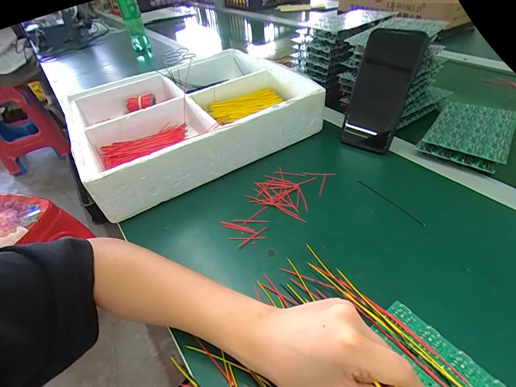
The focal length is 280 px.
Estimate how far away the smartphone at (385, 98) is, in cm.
41.9
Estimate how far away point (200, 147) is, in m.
0.477
